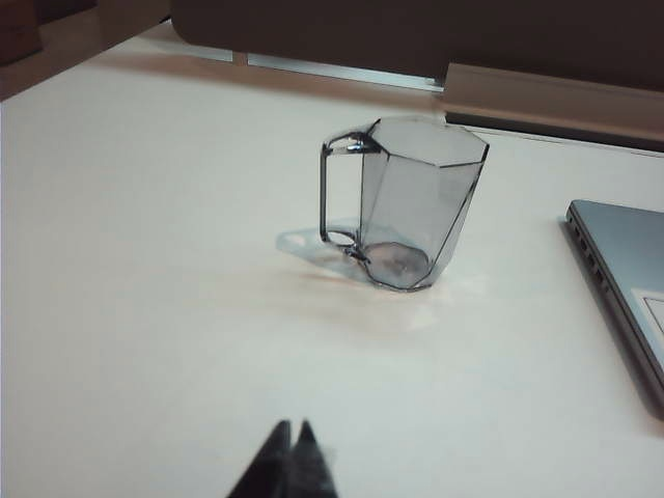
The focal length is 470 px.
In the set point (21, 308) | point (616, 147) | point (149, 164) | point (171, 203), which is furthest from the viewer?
point (616, 147)

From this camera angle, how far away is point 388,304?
1.069 ft

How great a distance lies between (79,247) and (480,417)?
293 millimetres

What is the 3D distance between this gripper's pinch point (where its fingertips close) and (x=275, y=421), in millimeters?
159

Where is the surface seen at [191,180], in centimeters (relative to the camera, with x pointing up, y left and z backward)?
(6.5, 13.8, -43.6)

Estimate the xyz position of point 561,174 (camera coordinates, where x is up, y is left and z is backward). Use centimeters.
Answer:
(8.5, -24.9, -53.4)

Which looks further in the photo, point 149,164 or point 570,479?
point 149,164

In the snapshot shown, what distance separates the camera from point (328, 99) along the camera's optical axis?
2.168 feet

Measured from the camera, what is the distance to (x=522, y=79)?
674 mm

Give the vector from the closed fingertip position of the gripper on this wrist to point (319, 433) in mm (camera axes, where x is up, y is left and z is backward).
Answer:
(-56, 2, -146)

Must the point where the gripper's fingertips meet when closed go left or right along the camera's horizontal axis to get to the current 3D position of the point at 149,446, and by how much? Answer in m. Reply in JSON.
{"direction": "left", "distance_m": 0.082}

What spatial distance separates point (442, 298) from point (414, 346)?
5.5cm

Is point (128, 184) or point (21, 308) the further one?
point (128, 184)

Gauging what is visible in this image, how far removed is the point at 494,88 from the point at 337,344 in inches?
21.23

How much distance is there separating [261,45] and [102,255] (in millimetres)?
504

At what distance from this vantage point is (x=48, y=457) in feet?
0.71

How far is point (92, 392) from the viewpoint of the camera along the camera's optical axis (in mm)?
247

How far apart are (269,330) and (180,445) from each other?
8.6 cm

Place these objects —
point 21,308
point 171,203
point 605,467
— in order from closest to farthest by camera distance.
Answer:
point 605,467 < point 21,308 < point 171,203

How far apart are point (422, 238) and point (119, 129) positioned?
1.226 feet

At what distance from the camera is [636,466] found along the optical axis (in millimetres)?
244

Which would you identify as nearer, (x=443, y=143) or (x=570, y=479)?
(x=570, y=479)

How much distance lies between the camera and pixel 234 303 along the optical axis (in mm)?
311

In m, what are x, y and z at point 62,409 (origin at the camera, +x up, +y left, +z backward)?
(-0.080, 0.139, -0.237)

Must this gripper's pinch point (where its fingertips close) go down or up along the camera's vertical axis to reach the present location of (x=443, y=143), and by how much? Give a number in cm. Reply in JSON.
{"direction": "up", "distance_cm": 11.3}

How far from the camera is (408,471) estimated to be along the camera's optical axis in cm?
23.0

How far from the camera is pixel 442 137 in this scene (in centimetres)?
33.0
